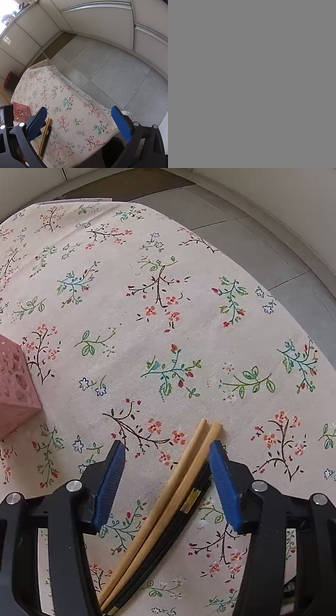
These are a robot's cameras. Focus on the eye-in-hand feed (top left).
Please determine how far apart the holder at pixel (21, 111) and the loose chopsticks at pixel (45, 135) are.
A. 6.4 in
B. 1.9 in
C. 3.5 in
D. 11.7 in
A
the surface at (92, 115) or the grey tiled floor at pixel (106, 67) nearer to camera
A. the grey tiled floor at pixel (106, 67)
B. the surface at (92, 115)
B
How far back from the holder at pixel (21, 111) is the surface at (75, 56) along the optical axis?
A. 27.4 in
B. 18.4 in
B
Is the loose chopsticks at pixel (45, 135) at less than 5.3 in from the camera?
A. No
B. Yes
A
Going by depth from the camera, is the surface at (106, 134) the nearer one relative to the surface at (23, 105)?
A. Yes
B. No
A
